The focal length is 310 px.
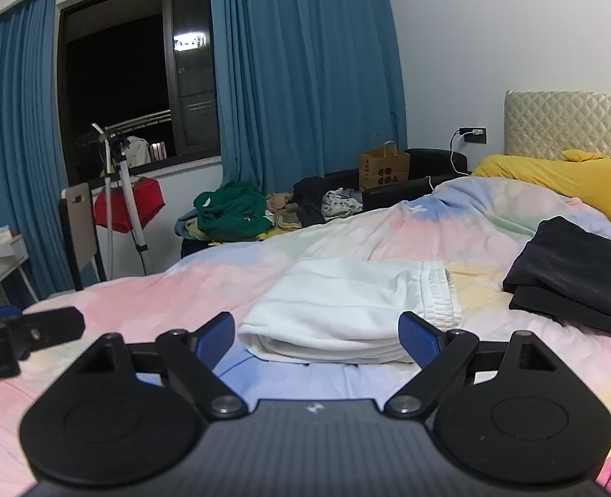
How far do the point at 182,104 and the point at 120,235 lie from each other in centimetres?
96.3

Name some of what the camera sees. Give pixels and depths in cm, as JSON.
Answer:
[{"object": "brown paper bag", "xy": [383, 169], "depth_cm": 195.4}]

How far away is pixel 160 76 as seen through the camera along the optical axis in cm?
172.4

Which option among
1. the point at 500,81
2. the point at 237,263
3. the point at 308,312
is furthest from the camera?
the point at 500,81

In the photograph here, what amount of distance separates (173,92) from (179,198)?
0.742 m

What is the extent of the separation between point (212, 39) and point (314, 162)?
1.107 metres

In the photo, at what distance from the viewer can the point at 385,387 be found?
36.4 cm

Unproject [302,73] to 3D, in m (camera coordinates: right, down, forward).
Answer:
(-0.032, -1.168, 1.819)

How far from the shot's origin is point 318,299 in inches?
17.68

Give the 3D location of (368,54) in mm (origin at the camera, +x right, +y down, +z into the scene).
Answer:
(455, -1440, 1913)

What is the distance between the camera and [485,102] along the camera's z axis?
139.0cm

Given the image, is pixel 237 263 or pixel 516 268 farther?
pixel 237 263

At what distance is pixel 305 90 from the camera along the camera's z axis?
1.872 m

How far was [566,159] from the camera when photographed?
86.1 cm

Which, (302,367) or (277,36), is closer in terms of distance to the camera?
(302,367)

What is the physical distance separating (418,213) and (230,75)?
142.2cm

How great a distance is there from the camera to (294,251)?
32.16 inches

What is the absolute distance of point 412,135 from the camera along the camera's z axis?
84.76 inches
